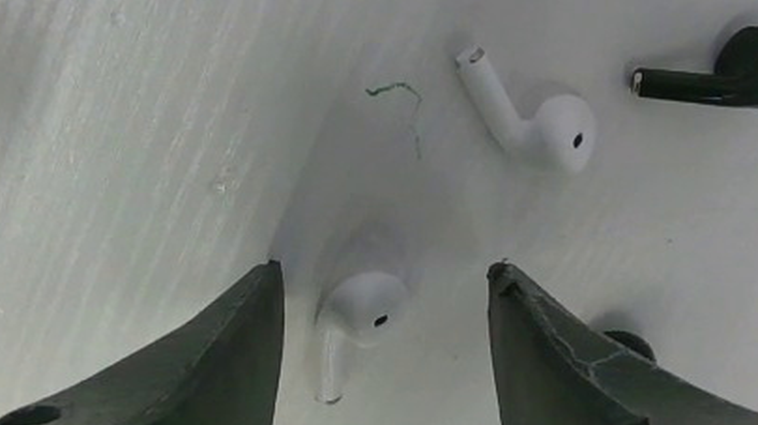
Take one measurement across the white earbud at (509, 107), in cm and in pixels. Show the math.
Real size ≈ 2.8 cm
Opposite edges: (462, 84), (591, 148)
Apparent size = √((591 − 462)² + (148 − 84)²) = 144 px
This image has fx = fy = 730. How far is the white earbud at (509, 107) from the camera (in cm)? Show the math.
Distance = focal length × real size / apparent size = 730 × 2.8 / 144 = 14.2 cm
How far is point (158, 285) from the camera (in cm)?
14.8
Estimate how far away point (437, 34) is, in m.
0.140
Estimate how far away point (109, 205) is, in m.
0.141
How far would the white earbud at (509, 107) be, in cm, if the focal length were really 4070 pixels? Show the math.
Distance = focal length × real size / apparent size = 4070 × 2.8 / 144 = 79.1 cm
